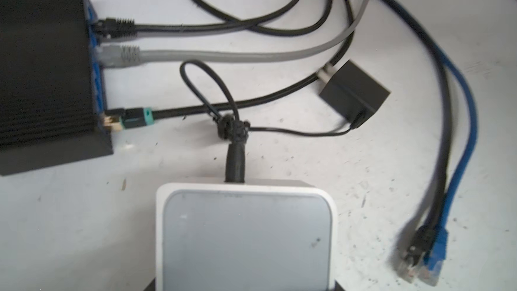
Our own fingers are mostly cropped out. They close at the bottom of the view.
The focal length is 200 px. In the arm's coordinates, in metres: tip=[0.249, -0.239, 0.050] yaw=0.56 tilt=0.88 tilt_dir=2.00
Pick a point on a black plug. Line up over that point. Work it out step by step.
Black plug: at (351, 92)
Spot straight below the gripper: (240, 282)
Gap right in the image ≈ 0.102 m
Gap up in the image ≈ 0.133 m
Image right, in the arm's axes = (cos(yaw), sin(yaw)) = (cos(0.56), sin(0.56)) = (0.847, 0.531)
Image up, in the arm's axes = (-sin(yaw), cos(yaw)) = (-0.531, 0.847)
Move = gap right × image right + gap up × image up = 0.102 × (0.847, 0.531) + 0.133 × (-0.531, 0.847) = (0.016, 0.167) m
Goal = tip + move = (0.249, -0.239) + (0.016, 0.167) = (0.265, -0.072) m
Length of the move = √(0.016² + 0.167²) = 0.168 m
Lined up to begin with (within 0.02 m)? 0.168 ≥ 0.02, so no
